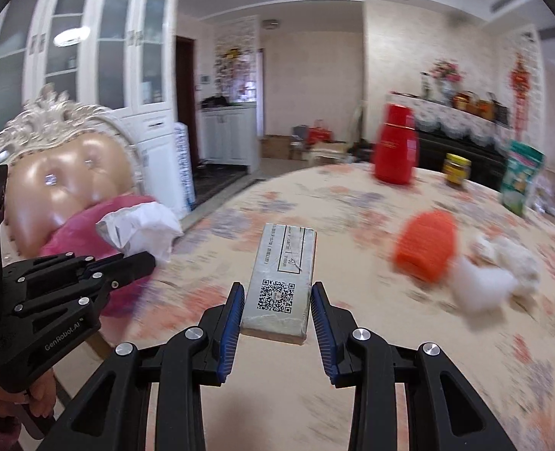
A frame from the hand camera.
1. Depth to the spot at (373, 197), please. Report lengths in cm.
51.9cm
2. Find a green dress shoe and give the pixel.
No green dress shoe visible
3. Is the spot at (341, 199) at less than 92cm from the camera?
Yes
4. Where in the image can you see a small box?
(281, 282)
